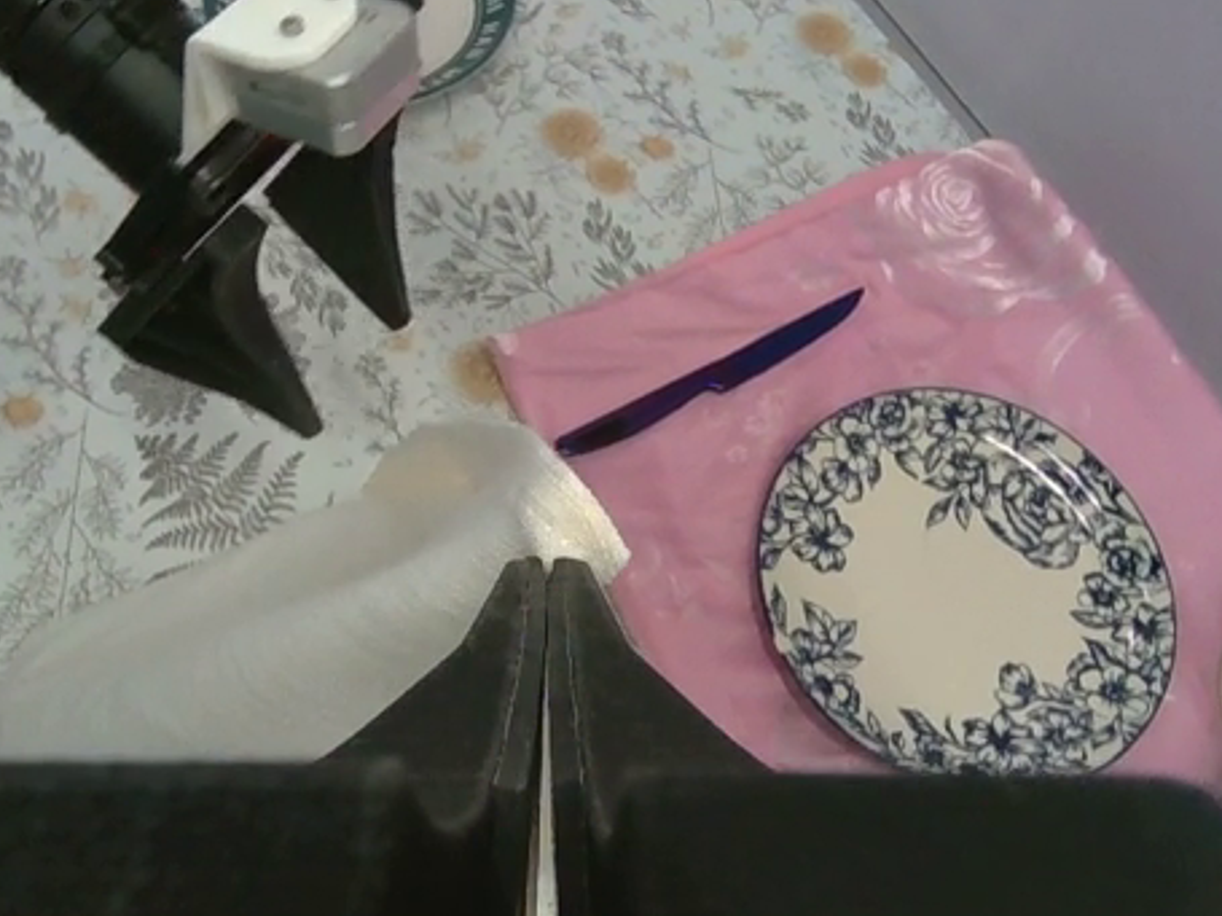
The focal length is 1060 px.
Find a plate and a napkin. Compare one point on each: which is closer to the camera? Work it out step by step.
Plate: pixel (968, 589), depth ≈ 54.6 cm
Napkin: pixel (264, 654), depth ≈ 18.7 cm
Depths: 18.7 < 54.6
Closer to the camera: napkin
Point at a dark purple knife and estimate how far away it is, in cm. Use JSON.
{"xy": [788, 339], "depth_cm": 60.8}
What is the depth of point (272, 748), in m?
0.18
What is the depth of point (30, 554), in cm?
52.9
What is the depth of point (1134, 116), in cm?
61.3
